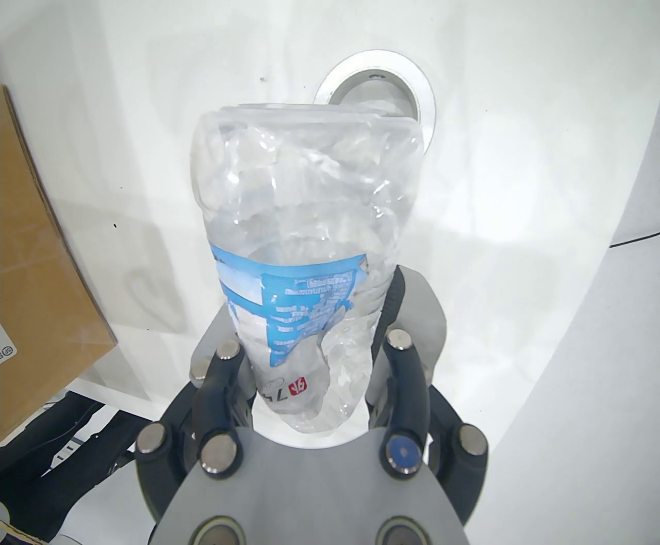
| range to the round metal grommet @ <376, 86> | 10.0 centimetres |
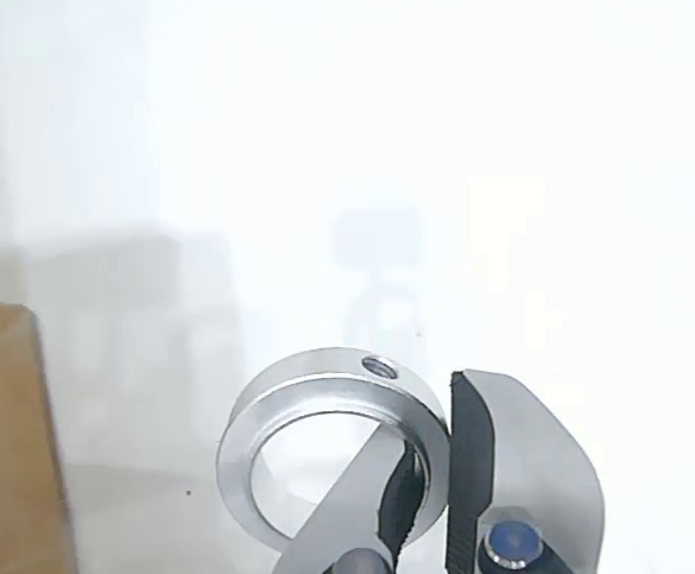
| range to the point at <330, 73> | 31.4 centimetres |
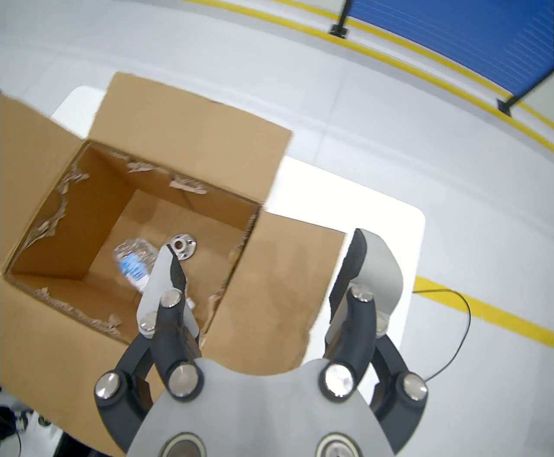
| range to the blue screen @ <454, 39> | 132.3 centimetres |
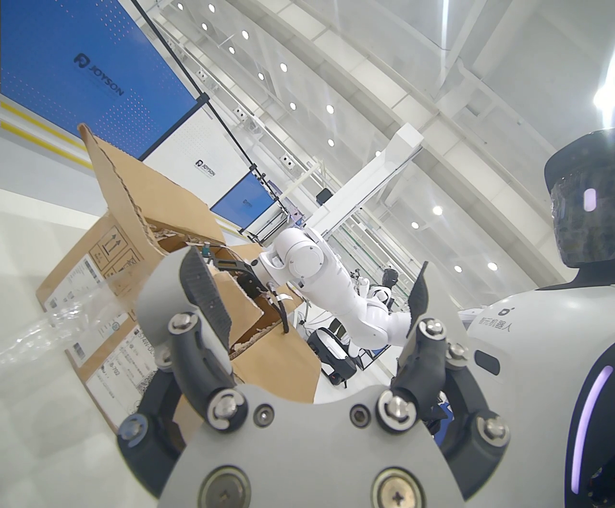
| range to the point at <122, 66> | 155.9 centimetres |
